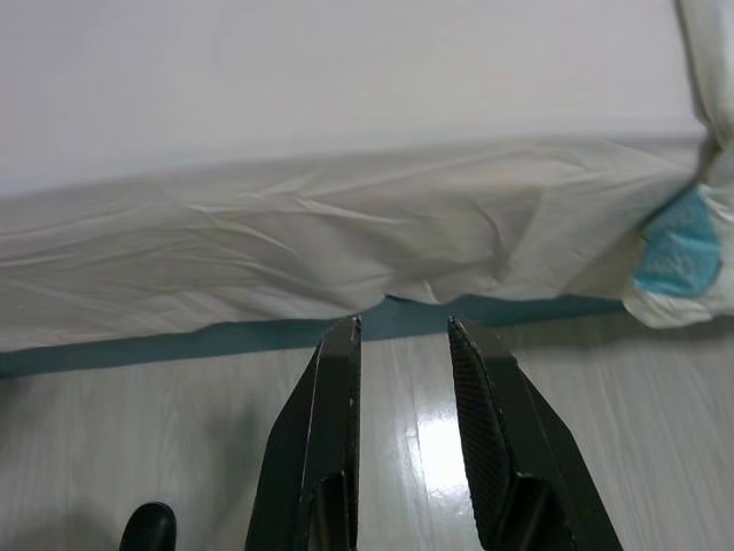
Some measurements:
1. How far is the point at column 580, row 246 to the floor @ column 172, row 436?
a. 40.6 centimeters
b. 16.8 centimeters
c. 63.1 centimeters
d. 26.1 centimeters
c. 63.1 centimeters
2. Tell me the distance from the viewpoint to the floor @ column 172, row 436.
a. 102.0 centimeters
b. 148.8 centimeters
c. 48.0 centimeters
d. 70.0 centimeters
d. 70.0 centimeters
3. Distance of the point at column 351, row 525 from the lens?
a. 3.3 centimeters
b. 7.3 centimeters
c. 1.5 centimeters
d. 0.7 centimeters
b. 7.3 centimeters
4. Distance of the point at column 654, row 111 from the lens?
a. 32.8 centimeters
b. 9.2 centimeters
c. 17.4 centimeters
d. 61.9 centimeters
a. 32.8 centimeters
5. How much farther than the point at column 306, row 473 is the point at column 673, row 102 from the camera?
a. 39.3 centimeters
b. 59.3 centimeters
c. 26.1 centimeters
c. 26.1 centimeters
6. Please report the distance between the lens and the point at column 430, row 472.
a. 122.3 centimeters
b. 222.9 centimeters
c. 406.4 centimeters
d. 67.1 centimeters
d. 67.1 centimeters
